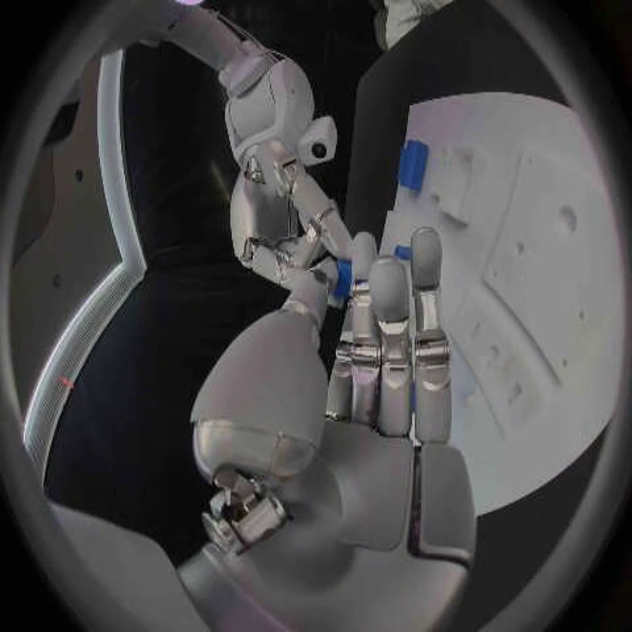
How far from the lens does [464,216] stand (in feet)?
0.459

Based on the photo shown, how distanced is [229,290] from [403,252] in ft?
3.593

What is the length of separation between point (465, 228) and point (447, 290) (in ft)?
0.204

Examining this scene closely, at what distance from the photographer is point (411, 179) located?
20.2cm

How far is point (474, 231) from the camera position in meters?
0.136

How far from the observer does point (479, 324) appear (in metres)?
0.132

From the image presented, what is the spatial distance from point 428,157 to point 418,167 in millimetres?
23

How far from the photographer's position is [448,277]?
0.178m

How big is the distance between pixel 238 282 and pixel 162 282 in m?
0.647

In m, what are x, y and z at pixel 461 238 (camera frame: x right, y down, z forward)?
(0.158, -0.069, 0.155)

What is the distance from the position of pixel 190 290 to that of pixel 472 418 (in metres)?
1.378

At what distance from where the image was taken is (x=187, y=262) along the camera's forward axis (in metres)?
1.147

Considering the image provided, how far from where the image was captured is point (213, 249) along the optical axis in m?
1.127

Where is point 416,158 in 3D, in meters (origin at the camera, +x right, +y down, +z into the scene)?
(0.133, -0.172, 0.186)

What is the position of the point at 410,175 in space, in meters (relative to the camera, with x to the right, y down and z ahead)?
(0.126, -0.156, 0.201)

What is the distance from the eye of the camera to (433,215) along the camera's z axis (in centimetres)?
19.4

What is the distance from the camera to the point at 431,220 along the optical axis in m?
0.200
